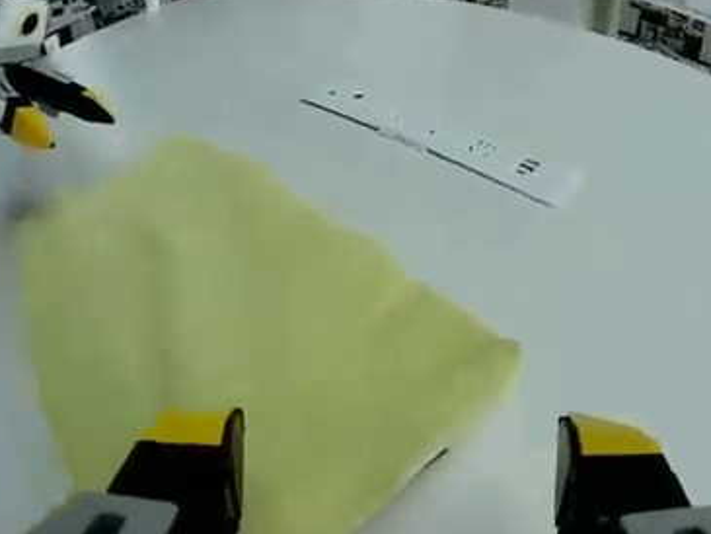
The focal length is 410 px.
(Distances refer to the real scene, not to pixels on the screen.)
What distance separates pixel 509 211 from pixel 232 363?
200mm

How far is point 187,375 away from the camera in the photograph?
0.20 meters

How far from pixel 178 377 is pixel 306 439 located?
0.256ft

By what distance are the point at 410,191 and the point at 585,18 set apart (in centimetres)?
219.7

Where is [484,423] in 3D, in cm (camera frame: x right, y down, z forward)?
(5.6, 7.2, 17.0)

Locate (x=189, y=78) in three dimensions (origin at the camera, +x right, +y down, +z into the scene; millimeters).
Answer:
(-249, -266, 521)

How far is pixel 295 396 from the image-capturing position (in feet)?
0.60

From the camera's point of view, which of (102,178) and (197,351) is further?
(102,178)

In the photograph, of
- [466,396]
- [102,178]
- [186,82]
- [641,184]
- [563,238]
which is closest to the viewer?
[466,396]

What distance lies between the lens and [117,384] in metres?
0.19

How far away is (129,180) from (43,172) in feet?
0.60

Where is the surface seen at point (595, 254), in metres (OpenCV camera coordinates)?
(0.152, -0.005, 0.231)

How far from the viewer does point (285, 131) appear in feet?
1.22

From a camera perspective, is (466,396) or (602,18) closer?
(466,396)

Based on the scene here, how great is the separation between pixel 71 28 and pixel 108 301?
560.4 cm

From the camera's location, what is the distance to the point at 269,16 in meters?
0.79

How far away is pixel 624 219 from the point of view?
0.25 meters

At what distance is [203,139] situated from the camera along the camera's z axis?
376mm

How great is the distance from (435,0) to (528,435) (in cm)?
95.8

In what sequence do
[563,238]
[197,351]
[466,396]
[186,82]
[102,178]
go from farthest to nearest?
1. [186,82]
2. [102,178]
3. [563,238]
4. [197,351]
5. [466,396]

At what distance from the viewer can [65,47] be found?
1.11 metres

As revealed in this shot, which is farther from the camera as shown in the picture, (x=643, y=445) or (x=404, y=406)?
(x=404, y=406)

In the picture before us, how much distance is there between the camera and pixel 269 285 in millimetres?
232
